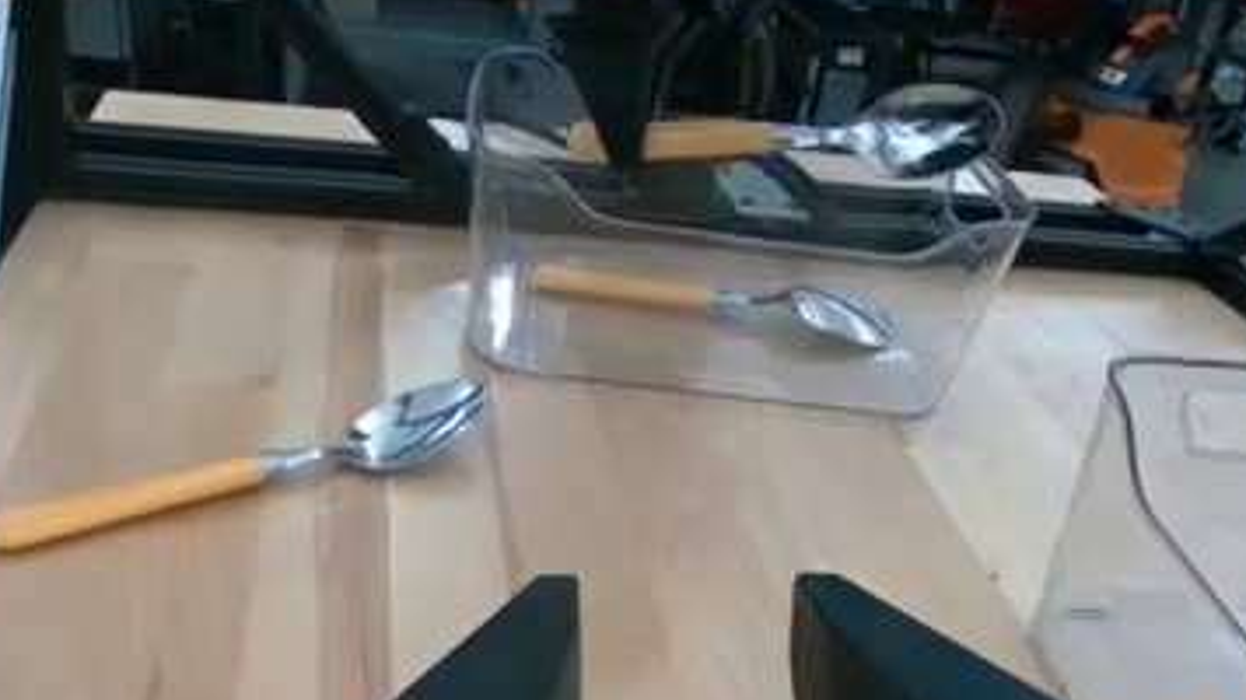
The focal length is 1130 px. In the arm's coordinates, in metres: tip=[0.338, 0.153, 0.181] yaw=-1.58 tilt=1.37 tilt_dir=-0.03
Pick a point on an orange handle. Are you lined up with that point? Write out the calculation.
Orange handle: at (26, 526)
Going straight down, the gripper lands: below the picture
Gap right in the picture ≈ -0.182 m
Gap up in the picture ≈ 0.217 m
Picture right, in the arm's axes = (cos(yaw), sin(yaw)) = (cos(-1.58), sin(-1.58)) = (-0.009, -1.000)
Picture up, in the arm's axes = (-sin(yaw), cos(yaw)) = (1.000, -0.009)
Move = gap right × picture right + gap up × picture up = -0.182 × (-0.009, -1.000) + 0.217 × (1.000, -0.009) = (0.219, 0.180) m
New position = tip + move = (0.338, 0.153) + (0.219, 0.180) = (0.557, 0.333) m
Distance to move = √(0.219² + 0.180²) = 0.283 m
Lined up (within 0.02 m)? 0.283 ≥ 0.02, so no
